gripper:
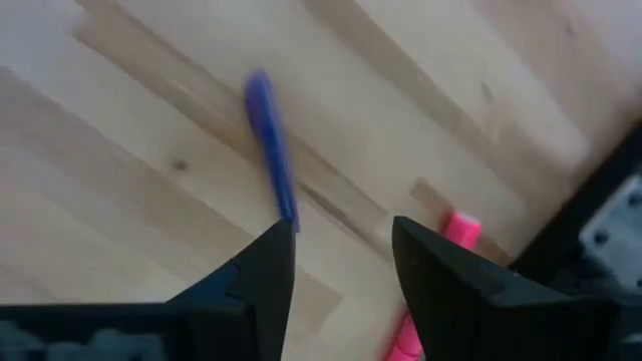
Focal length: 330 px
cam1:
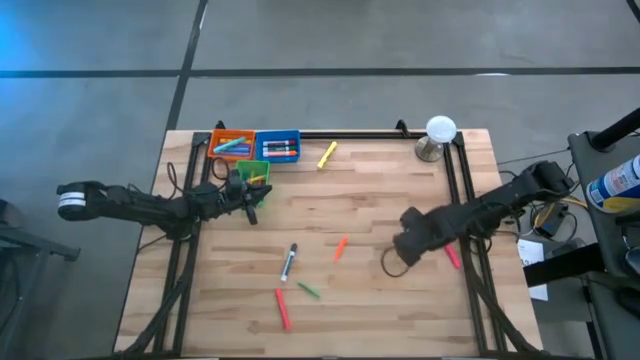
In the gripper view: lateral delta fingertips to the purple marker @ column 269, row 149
Left 0.036 m
